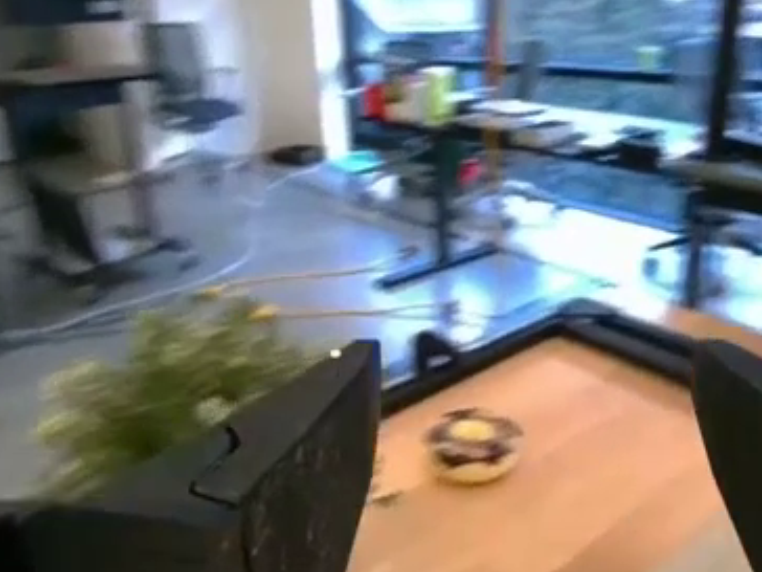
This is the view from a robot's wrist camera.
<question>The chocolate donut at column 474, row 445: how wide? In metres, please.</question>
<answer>About 0.083 m</answer>
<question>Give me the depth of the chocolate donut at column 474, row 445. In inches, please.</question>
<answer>About 23.7 in</answer>
